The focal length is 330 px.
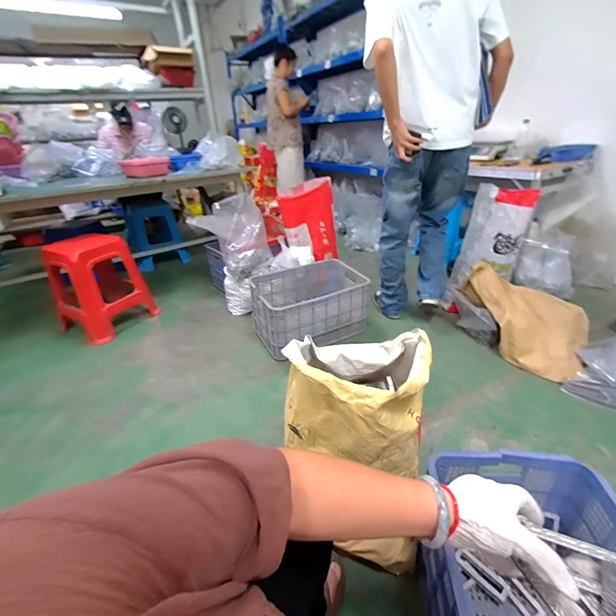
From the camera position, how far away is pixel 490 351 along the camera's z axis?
4.672ft

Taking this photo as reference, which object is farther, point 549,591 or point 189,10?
point 189,10

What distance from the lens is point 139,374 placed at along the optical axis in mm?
1459

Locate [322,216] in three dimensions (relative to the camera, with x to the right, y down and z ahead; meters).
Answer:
(0.077, -0.497, 1.767)

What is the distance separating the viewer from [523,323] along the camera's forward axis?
1316mm

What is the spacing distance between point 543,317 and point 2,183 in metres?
2.43

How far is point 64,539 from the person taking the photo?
150mm

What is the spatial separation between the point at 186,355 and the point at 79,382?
447mm

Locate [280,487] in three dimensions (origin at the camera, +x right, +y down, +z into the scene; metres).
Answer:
(-0.023, 0.151, 0.275)

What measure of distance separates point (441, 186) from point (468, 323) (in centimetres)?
62.0

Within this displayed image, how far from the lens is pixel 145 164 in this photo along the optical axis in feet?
6.44

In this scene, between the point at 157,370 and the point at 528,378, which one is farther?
the point at 157,370

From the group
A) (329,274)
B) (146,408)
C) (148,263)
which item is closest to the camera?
(146,408)

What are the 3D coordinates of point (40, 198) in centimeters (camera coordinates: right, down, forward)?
(-125.7, -51.2, 152.5)

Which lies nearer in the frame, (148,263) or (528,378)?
(528,378)

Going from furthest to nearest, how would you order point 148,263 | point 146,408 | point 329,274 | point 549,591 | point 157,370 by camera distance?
point 148,263
point 329,274
point 157,370
point 146,408
point 549,591

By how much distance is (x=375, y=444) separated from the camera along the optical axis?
58.4 centimetres

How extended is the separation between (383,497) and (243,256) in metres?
1.52

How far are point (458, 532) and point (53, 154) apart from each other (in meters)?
2.52

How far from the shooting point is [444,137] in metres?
1.23

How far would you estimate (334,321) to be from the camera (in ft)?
4.88

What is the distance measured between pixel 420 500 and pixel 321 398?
0.30 m

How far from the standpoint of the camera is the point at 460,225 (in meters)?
2.10
